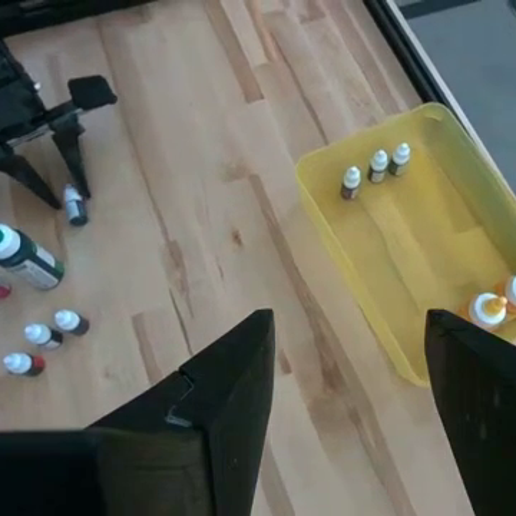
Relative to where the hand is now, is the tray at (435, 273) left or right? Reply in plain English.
Relative to the gripper, the tray at (435, 273) is on the right.
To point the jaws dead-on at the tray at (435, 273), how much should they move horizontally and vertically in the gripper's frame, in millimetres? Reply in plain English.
The alignment correction needed for the tray at (435, 273) in the gripper frame is 117 millimetres right and 141 millimetres down.
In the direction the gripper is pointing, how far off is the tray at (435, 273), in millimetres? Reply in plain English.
Moving straight along its axis, the tool tip reaches the level of the tray at (435, 273) after 370 millimetres.
